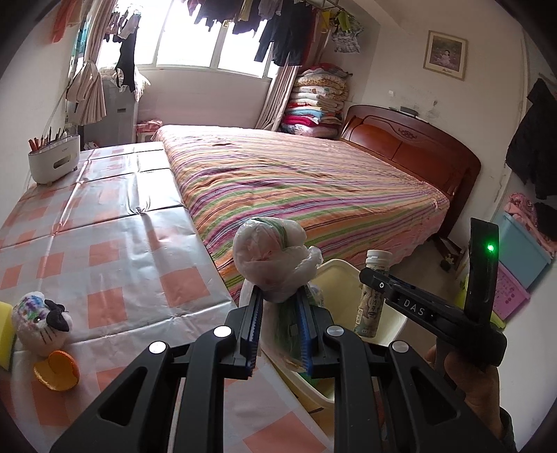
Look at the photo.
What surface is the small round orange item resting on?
It is resting on a table covered with a pale checked cloth.
Which of the spot at [347, 228] and the spot at [197, 69] is at the greater distance from the camera?
The spot at [197, 69], it's more distant.
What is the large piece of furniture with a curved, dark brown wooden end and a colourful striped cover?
It is a bed.
Work out which of the tied plastic bag located at [270, 258] and the spot at [159, 205] is closer to the camera.
Going with the tied plastic bag located at [270, 258].
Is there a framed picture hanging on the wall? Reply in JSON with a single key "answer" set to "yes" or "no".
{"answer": "yes"}
Compute the depth of the spot at [161, 110] in camera coordinates.
Around 193.8 cm.
Please determine how far apart the spot at [161, 110] and the tied plastic bag located at [270, 258] are.
Just about 274.4 cm.
